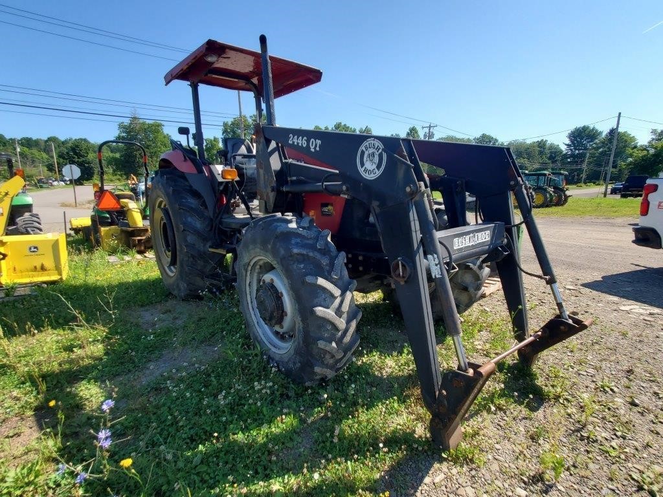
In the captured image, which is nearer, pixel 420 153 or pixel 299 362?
pixel 299 362

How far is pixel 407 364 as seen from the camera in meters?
3.02

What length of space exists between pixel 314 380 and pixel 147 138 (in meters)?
57.2

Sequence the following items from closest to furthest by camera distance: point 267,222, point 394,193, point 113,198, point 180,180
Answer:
point 394,193, point 267,222, point 180,180, point 113,198

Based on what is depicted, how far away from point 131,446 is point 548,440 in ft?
8.59

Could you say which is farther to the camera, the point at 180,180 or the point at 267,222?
the point at 180,180

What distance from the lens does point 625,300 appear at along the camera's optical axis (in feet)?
14.7

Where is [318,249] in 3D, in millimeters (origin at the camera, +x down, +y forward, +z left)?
(7, 2385, 86)

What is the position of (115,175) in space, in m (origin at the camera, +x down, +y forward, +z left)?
(-12.34, 59.38, 36.59)

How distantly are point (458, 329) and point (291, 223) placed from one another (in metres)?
1.32

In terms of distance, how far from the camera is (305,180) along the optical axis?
3.15m

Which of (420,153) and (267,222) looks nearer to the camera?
(267,222)

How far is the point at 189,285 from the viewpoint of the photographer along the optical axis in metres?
4.37

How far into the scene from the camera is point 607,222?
1209 centimetres

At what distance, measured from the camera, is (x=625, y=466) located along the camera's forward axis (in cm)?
201

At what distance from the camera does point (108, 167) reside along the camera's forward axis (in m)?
60.2

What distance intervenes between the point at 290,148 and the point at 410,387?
86.1 inches

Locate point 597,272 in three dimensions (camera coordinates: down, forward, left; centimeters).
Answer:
(39, 579, -440)

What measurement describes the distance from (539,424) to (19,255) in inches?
254

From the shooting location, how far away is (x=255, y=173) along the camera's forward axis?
174 inches

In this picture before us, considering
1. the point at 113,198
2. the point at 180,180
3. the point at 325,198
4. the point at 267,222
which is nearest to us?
the point at 267,222

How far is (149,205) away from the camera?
507 cm

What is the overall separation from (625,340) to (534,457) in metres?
2.15
